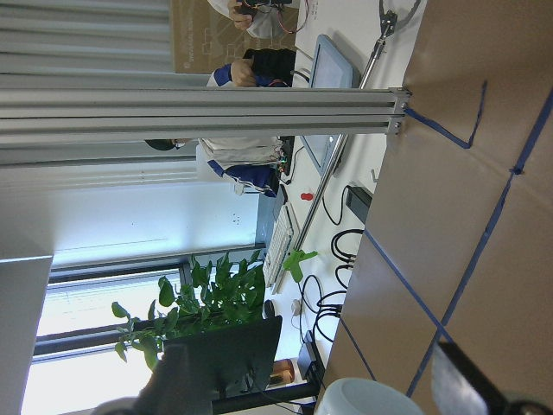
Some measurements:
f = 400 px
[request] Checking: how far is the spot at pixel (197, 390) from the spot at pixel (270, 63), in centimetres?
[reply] 115.0
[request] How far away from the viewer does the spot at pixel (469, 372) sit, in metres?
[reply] 0.121
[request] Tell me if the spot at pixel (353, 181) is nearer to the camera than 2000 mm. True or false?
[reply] True
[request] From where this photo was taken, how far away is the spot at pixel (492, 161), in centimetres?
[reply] 46.4
